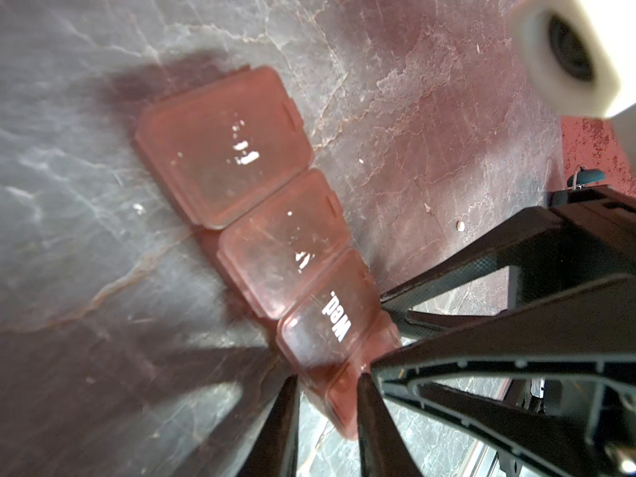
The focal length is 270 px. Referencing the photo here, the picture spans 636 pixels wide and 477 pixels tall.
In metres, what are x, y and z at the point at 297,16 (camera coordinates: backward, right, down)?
(-0.105, -0.008, -0.081)

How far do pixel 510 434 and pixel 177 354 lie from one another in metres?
0.108

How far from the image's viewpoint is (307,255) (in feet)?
0.266

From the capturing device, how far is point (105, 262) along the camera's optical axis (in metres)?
0.072

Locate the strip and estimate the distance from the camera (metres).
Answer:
(284, 243), 0.077 metres

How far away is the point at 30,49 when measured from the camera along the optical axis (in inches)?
2.48

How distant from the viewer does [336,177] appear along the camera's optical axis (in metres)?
0.119

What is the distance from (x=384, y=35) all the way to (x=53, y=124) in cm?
14.1

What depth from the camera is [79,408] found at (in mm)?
70

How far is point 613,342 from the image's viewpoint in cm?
5.9

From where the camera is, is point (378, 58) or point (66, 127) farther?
point (378, 58)

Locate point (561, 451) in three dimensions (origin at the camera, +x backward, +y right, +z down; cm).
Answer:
(-8.0, 7.6, 6.2)

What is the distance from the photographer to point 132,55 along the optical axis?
7.4cm

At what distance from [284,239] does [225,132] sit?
29 millimetres

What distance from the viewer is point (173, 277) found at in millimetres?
81

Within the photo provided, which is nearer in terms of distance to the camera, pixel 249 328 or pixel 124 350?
pixel 124 350

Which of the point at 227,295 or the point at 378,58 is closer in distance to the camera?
the point at 227,295
